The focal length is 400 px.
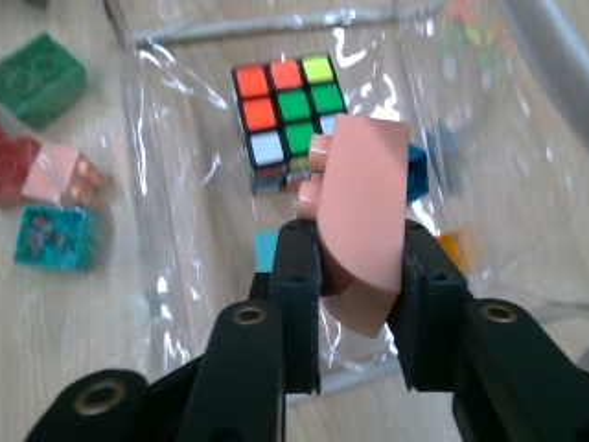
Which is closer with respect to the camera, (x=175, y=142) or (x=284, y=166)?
(x=284, y=166)

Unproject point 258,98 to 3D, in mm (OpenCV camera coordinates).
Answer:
(-18, -63, 206)

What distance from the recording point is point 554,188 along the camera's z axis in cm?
27.6

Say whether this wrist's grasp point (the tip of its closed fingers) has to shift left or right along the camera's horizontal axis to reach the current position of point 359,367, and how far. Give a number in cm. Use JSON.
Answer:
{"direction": "right", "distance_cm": 2.3}

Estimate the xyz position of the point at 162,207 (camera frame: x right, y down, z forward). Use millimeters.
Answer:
(-80, -8, 249)

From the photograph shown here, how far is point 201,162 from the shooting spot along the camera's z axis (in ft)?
0.84

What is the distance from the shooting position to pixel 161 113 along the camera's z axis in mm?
263

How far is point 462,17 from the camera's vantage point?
305 mm

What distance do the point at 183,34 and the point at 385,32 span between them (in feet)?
0.47

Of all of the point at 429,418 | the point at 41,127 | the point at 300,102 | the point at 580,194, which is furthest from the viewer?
the point at 580,194

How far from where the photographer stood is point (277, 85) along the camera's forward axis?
0.21 m

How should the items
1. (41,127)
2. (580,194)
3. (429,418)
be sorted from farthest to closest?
(580,194) > (41,127) > (429,418)

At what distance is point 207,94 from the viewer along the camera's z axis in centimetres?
26.9

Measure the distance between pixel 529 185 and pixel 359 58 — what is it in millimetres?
152

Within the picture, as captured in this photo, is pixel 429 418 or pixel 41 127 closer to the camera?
pixel 429 418

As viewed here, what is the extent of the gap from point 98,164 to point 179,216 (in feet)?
0.20

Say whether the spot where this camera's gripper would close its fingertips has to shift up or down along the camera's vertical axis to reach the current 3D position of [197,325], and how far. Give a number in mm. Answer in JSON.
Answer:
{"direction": "down", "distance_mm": 52}

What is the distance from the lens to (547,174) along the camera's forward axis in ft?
0.91

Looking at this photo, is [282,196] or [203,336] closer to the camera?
[203,336]

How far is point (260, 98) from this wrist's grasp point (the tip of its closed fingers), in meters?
0.12

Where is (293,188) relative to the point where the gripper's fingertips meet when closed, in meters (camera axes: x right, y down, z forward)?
(-0.016, -0.029, 0.142)

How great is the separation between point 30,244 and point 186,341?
0.319 feet

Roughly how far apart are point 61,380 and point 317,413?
14.1 centimetres

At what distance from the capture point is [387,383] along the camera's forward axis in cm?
23.5

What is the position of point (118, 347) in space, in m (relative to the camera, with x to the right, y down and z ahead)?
(-0.098, 0.070, 0.228)

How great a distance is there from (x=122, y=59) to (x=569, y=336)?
1.137 feet

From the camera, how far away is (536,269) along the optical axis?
0.854ft
